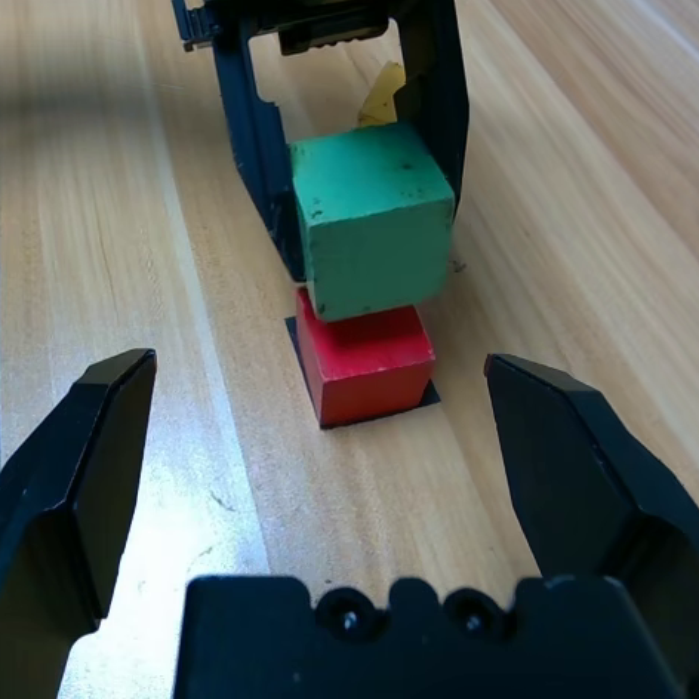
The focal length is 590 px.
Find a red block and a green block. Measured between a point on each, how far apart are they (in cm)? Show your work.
Red block: pixel (366, 359), depth ≈ 19.5 cm
Green block: pixel (375, 216), depth ≈ 15.4 cm
Gap in the image plane ≈ 3.9 cm
Depth gap = 19.5 - 15.4 = 4.1 cm
Total distance = √(gap in the image plane² + depth gap²) = √(3.9² + 4.1²) = 5.7 cm
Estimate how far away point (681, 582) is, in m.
0.074
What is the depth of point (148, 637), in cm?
19.0
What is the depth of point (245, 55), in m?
0.160
